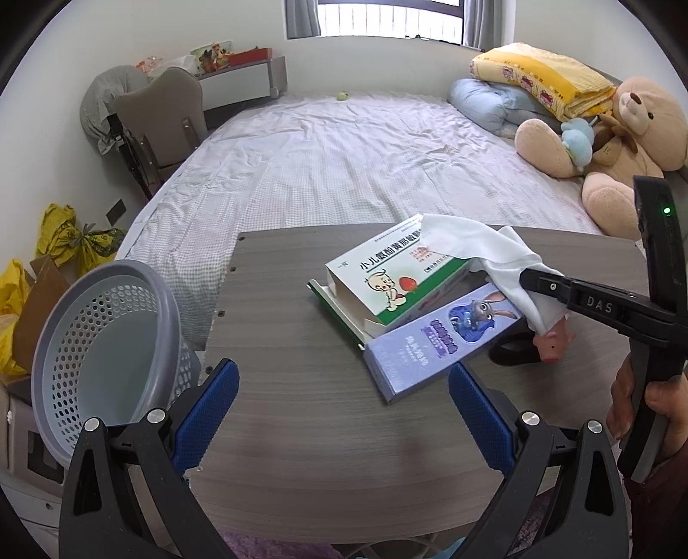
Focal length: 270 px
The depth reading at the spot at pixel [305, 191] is 517 mm.
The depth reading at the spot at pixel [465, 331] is 181 mm.
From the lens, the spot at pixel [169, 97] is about 680 mm away.
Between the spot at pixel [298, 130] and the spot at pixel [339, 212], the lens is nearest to the spot at pixel [339, 212].
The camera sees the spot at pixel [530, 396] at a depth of 173 mm.
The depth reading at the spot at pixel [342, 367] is 202 mm.
